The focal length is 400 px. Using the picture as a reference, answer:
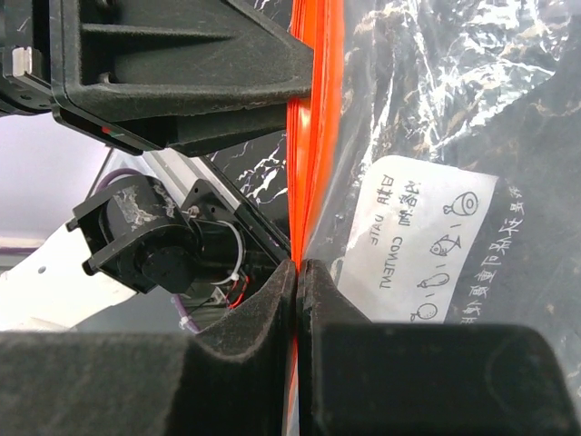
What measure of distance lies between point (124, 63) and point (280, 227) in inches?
10.16

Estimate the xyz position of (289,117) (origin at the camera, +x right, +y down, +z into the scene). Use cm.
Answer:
(0.0, -3.6, 14.2)

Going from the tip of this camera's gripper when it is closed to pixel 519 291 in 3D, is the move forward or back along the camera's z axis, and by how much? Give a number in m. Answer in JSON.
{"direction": "forward", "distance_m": 0.102}

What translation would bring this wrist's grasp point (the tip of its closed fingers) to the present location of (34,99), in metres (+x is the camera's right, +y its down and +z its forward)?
(-0.110, -0.068, 0.023)

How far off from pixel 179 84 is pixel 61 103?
0.038 metres

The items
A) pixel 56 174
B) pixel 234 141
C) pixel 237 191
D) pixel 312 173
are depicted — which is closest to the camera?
pixel 312 173

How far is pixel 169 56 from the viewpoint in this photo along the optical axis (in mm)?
141

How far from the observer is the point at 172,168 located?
50.8 cm

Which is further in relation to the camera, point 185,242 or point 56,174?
point 56,174

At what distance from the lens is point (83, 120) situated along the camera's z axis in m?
0.151

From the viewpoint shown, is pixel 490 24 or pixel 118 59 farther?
pixel 490 24

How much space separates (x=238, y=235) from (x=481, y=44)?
26.7cm

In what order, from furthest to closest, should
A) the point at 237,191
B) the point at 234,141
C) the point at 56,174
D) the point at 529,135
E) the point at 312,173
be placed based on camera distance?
the point at 56,174
the point at 237,191
the point at 529,135
the point at 234,141
the point at 312,173

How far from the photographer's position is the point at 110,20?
14.1 cm

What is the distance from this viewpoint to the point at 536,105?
259 millimetres

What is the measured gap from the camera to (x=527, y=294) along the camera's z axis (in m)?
0.247

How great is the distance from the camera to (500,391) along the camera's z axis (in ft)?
0.097

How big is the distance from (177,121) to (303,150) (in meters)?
0.067

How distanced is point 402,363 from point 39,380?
0.029 metres

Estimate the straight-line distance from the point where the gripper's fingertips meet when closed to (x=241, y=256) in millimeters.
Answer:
242

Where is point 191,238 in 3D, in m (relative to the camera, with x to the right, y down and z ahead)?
(-0.080, 0.017, 0.327)

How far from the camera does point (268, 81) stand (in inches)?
5.36

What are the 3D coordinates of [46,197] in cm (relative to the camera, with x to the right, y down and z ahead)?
(-35.2, -2.9, 59.5)

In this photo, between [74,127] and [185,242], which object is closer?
[74,127]

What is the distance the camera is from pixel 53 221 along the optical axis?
2.055 ft

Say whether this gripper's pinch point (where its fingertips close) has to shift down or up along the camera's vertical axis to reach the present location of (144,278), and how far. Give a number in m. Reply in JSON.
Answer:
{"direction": "down", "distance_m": 0.029}

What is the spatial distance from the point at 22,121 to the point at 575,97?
58.6 cm
